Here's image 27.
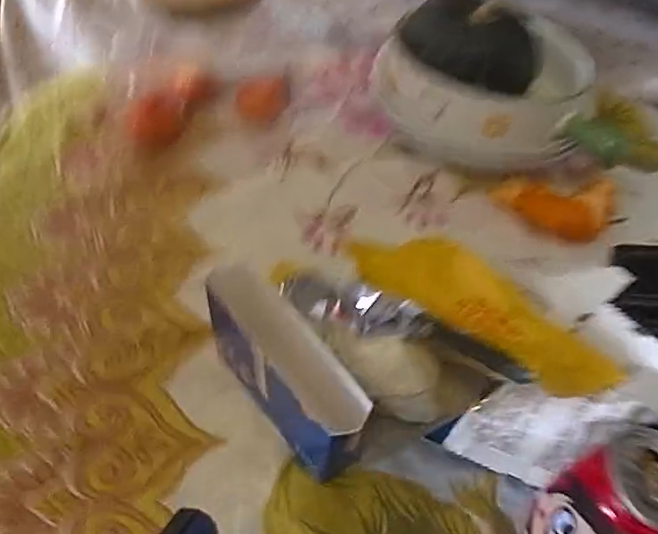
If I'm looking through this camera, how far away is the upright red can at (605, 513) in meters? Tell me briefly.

0.16m or so.

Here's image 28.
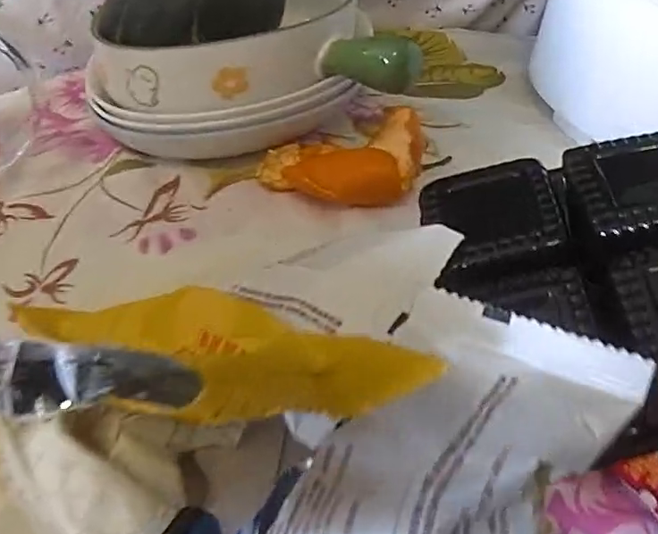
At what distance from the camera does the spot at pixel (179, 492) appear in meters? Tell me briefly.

Close to 0.14m.

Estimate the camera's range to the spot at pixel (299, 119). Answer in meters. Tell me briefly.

That's 0.28m.

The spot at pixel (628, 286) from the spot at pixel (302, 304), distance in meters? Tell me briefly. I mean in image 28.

Approximately 0.10m.

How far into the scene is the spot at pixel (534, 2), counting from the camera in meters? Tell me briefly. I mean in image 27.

0.44m from the camera.

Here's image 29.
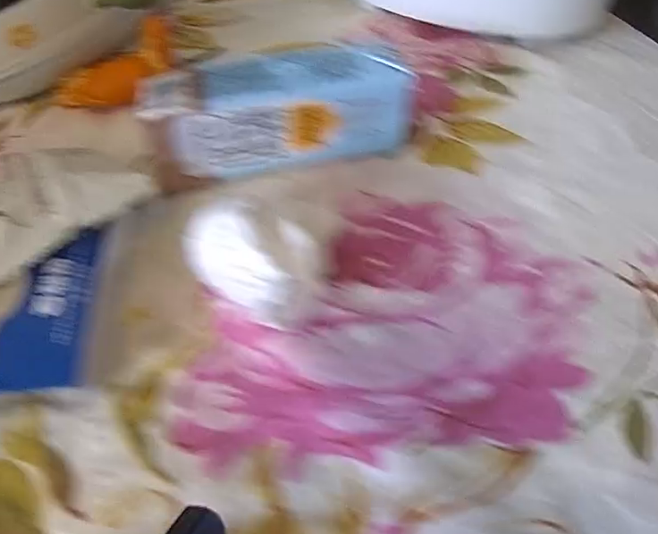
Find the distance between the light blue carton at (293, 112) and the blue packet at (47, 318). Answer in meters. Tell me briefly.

I get 0.13m.

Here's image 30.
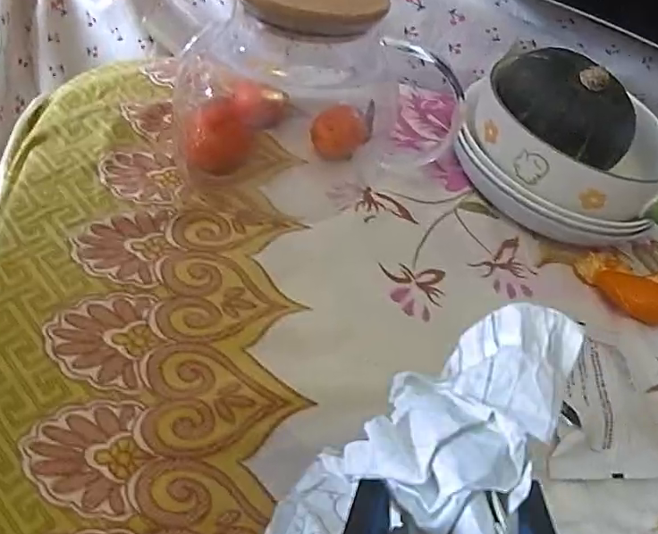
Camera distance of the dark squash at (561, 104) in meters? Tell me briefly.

Somewhere near 0.31m.

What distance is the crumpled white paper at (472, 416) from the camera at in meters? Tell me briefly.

Depth: 0.11m.

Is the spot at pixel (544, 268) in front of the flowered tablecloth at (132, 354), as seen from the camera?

No

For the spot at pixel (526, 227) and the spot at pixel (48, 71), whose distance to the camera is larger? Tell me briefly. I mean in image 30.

The spot at pixel (48, 71) is deeper.

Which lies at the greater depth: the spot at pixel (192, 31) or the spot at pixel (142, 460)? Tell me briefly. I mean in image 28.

The spot at pixel (192, 31) is further.

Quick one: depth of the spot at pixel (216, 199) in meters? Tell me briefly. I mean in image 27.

Around 0.35m.

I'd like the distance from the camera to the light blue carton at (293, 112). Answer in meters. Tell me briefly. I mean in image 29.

It's 0.23m away.

